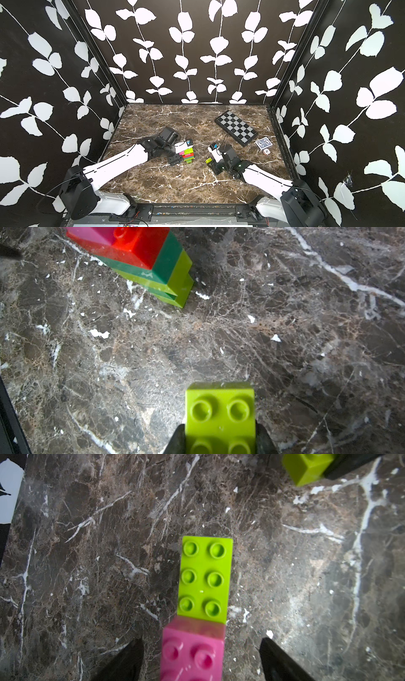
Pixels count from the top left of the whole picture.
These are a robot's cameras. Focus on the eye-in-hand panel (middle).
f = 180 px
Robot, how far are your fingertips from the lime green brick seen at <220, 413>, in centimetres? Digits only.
2.1

